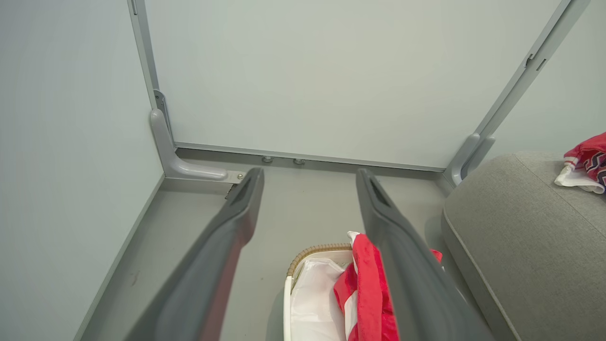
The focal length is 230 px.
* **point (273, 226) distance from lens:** 61.5 cm
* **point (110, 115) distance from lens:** 35.5 cm
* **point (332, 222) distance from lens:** 65.8 cm
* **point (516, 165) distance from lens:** 46.6 cm
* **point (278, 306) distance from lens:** 47.3 cm
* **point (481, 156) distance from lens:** 79.8 cm
